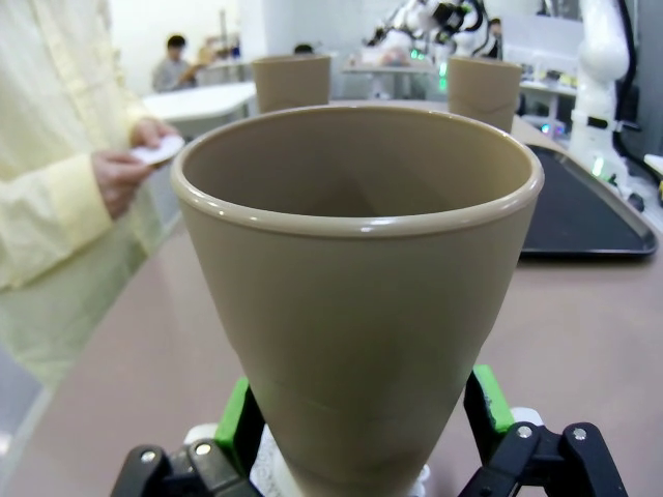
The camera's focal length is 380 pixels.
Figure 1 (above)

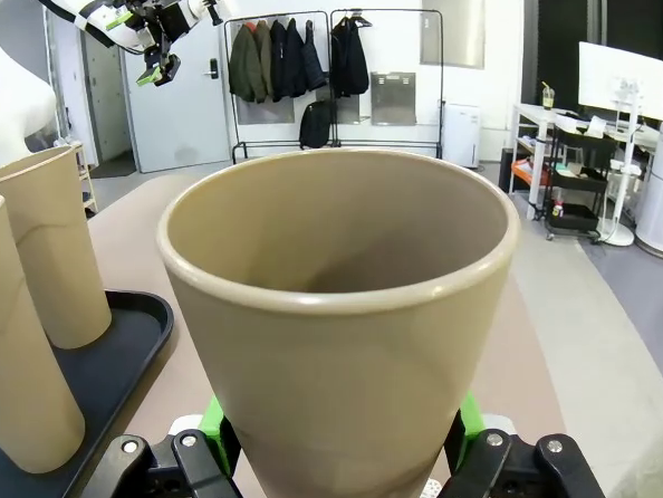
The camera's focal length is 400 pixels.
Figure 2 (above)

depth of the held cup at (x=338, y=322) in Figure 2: 5.9 cm.
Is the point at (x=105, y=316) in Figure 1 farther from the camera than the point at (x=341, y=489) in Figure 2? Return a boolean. True
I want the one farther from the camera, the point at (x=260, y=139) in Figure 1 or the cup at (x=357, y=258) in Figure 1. The point at (x=260, y=139) in Figure 1.
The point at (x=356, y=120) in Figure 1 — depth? 11.1 cm.
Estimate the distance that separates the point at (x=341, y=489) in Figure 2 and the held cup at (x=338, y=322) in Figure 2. 6.2 cm.
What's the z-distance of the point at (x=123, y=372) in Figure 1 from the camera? 21.7 cm.
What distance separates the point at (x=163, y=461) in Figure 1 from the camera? 7.9 cm.
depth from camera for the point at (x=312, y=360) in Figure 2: 6.4 cm.
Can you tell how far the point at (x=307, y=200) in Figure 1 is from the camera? 11.9 cm.
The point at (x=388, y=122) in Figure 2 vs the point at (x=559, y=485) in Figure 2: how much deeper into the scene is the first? 363.1 cm.
